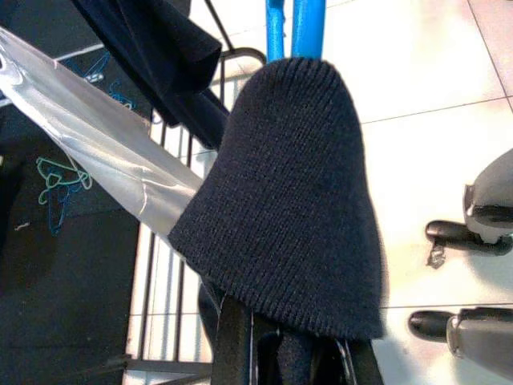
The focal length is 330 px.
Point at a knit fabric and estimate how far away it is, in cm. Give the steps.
Pixel: (276, 228)
Edge pixels: (272, 63), (276, 320)
Apparent size = sqrt((276 - 272)^2 + (320 - 63)^2) = 257 px
True size: about 5.4 cm
Depth = focal length * true size / apparent size = 330 * 5.4 / 257 = 6.9 cm
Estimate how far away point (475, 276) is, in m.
0.694
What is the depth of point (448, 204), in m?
0.764
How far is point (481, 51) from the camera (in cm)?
87.3
